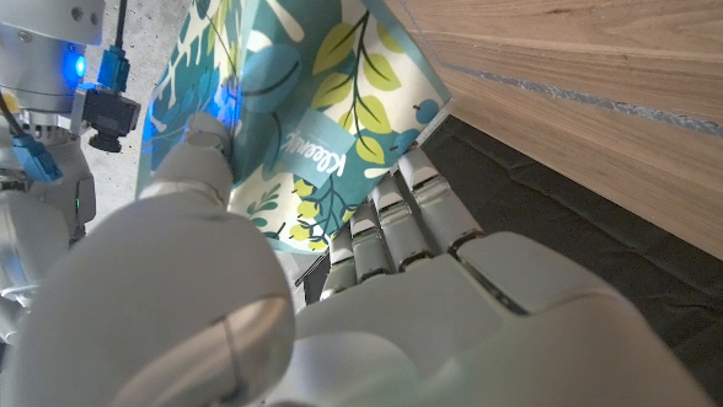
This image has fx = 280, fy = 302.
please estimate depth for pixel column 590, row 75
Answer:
about 31 centimetres
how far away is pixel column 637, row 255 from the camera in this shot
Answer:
about 43 centimetres
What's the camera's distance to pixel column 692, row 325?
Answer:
about 36 centimetres
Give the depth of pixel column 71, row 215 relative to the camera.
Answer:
about 24 centimetres
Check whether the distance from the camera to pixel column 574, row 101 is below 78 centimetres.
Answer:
yes
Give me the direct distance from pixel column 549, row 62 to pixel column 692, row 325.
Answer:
about 38 centimetres
